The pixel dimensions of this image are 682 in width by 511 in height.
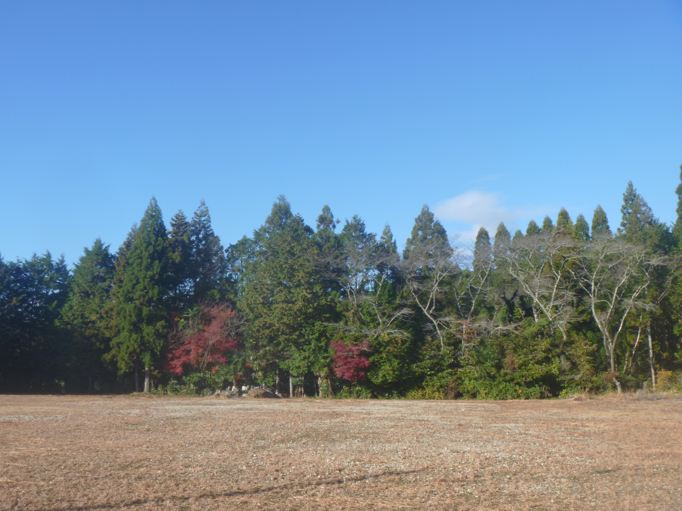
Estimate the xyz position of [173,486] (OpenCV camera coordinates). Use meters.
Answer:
(-2.30, 3.18, 6.80)

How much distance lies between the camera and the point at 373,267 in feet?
103

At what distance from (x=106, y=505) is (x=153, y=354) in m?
27.3

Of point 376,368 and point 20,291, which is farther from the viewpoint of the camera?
point 20,291

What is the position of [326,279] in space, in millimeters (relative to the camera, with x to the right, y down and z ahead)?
(-925, 1599, 32312)

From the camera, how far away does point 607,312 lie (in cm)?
2855

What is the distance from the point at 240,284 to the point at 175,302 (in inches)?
185

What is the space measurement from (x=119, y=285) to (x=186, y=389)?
10.9m

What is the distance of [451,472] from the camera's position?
7.89 metres

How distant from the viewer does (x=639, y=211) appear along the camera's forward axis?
1580 inches

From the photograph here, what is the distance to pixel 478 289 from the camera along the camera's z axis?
31.7 metres

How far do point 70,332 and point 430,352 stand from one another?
80.3ft

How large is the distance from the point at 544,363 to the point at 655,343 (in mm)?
10173

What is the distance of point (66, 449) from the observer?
30.9 feet

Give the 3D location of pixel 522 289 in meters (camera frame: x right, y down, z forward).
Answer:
(11.01, 2.09, 29.97)

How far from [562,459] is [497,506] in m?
3.46

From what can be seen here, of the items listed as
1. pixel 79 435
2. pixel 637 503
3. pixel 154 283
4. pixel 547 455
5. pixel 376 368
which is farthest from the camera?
pixel 154 283

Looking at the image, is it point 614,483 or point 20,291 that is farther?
point 20,291

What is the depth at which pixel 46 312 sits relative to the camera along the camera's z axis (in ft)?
113

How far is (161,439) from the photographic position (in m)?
11.1

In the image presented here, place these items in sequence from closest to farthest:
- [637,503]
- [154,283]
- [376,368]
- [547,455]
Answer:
[637,503] < [547,455] < [376,368] < [154,283]

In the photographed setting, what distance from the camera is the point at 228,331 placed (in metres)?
30.8

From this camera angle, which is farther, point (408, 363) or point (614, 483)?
point (408, 363)
